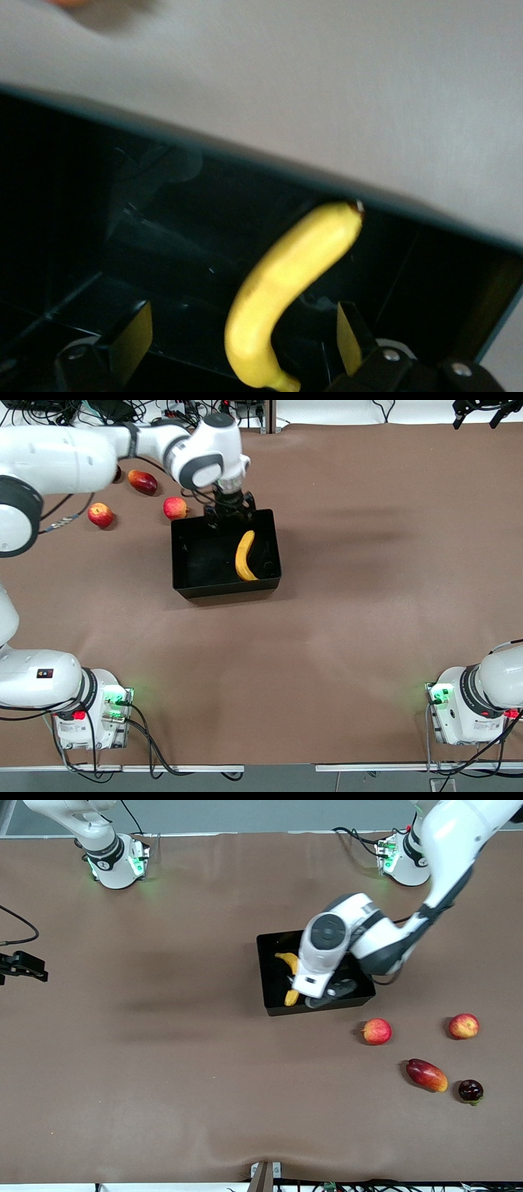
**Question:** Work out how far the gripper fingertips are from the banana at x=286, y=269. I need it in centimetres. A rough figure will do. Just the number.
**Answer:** 7

